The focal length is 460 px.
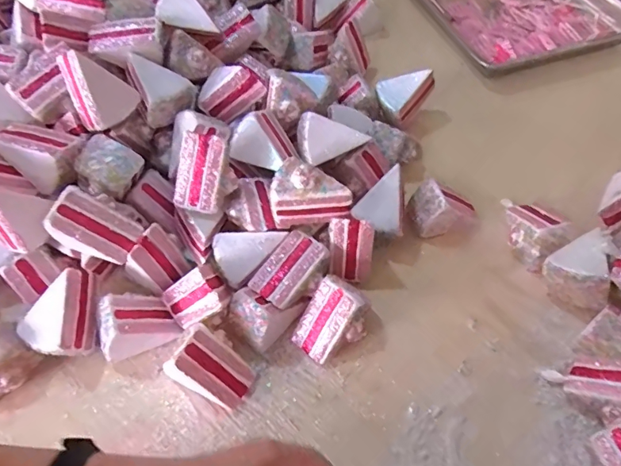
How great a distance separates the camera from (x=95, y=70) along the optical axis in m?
0.57

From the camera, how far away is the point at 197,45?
68.6 cm

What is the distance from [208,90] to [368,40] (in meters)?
0.41

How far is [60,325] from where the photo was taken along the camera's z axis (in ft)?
1.68

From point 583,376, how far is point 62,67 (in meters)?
0.71

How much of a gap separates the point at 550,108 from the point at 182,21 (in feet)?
2.00

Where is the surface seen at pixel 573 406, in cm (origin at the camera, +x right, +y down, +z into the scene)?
(28.4, 18.8, 49.5)

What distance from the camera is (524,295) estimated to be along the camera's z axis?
1.880 ft

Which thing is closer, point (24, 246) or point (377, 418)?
point (377, 418)

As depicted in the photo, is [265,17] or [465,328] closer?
[465,328]

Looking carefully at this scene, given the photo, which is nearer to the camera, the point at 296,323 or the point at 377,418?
the point at 377,418

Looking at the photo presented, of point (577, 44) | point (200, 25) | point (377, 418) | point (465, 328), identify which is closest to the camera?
point (377, 418)

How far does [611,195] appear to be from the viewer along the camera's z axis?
610 millimetres

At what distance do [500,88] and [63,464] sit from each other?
2.633 feet

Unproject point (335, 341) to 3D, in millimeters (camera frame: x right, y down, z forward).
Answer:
(28, 122, 522)

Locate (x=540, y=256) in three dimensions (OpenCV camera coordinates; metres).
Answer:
(0.287, 0.030, 0.570)

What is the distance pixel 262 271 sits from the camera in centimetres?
53.8

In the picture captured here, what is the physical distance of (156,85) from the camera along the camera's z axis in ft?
2.04

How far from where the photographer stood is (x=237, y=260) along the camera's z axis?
1.814 ft

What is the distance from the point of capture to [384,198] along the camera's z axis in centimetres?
58.4

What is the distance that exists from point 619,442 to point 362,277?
0.30 metres

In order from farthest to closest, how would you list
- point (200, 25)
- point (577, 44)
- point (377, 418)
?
point (577, 44)
point (200, 25)
point (377, 418)

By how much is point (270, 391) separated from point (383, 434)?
0.13 meters
